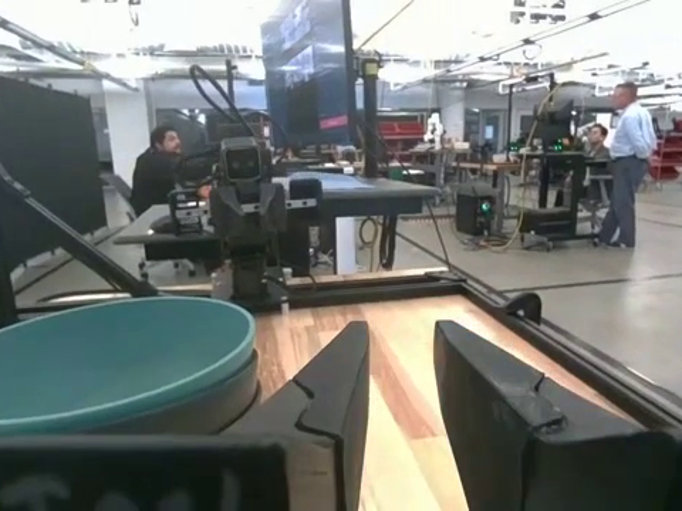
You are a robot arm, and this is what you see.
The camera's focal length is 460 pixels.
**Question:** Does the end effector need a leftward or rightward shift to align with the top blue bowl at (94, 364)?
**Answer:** Left!

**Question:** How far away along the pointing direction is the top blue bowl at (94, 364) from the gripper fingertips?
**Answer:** Around 0.141 m forward.

